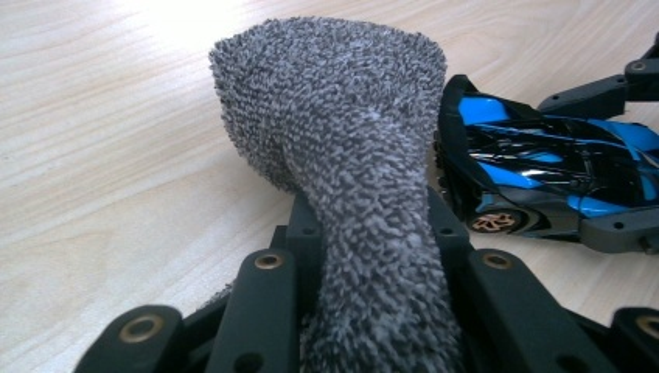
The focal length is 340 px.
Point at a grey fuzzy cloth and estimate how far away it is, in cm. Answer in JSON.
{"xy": [330, 83], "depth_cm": 9.1}
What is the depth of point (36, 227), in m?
0.13
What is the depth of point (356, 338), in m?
0.06
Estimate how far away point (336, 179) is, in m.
0.08
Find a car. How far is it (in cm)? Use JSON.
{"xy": [550, 176], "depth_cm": 14.5}
